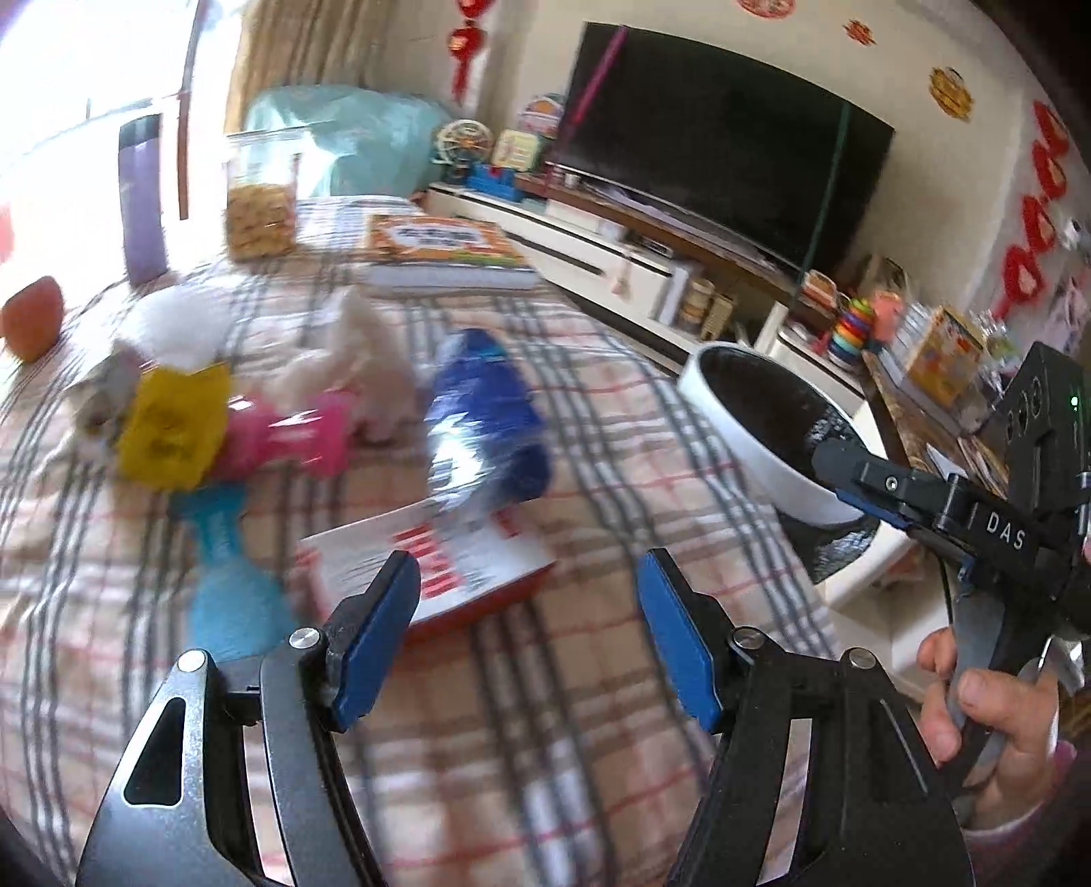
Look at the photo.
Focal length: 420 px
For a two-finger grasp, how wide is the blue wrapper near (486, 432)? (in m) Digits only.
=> 0.041
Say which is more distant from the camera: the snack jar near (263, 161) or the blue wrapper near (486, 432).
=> snack jar
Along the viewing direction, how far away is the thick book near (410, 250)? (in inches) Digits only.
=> 14.1
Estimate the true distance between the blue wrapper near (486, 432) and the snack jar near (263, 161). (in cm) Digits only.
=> 41.4
